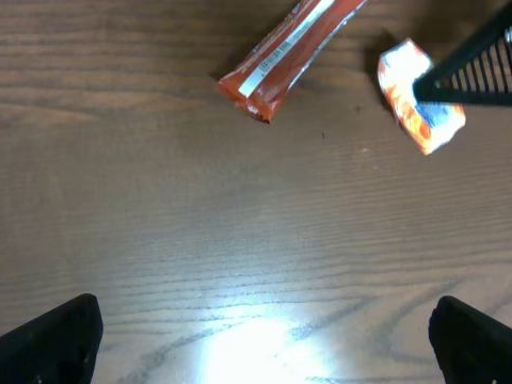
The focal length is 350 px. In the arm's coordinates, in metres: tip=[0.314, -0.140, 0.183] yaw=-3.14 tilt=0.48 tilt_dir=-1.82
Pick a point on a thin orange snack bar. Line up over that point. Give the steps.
Thin orange snack bar: at (255, 85)
Where the gripper would land: (232, 235)
Offset right in the picture ≈ 0.015 m
Offset up in the picture ≈ 0.115 m
Picture right, in the arm's axes = (cos(yaw), sin(yaw)) = (cos(-3.14), sin(-3.14)) = (-1.000, -0.002)
Picture up, in the arm's axes = (-sin(yaw), cos(yaw)) = (0.002, -1.000)
Move = offset right · picture right + offset up · picture up = 0.015 · (-1.000, -0.002) + 0.115 · (0.002, -1.000) = (-0.015, -0.115) m
New position = tip + move = (0.314, -0.140) + (-0.015, -0.115) = (0.299, -0.255) m
Length of the move = √((-0.015)² + (-0.115)²) = 0.116 m
Lined up before moving (within 0.02 m)? 0.116 ≥ 0.02, so no
